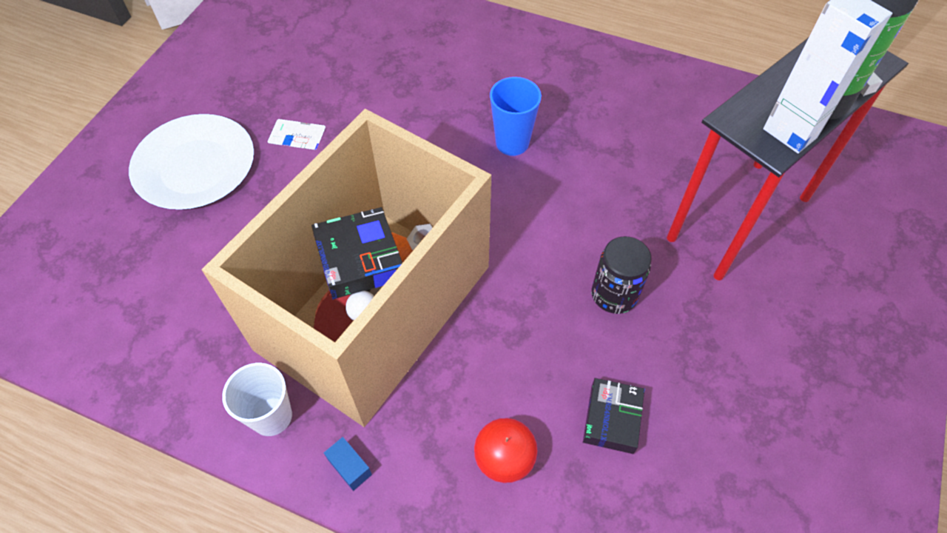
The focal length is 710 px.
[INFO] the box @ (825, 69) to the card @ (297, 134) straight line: 0.816 m
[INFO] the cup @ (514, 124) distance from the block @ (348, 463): 0.561 m
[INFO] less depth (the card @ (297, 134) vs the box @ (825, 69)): The box
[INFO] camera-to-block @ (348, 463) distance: 0.887 m
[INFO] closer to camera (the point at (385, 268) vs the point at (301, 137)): The point at (385, 268)
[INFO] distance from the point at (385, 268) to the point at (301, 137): 0.443 m
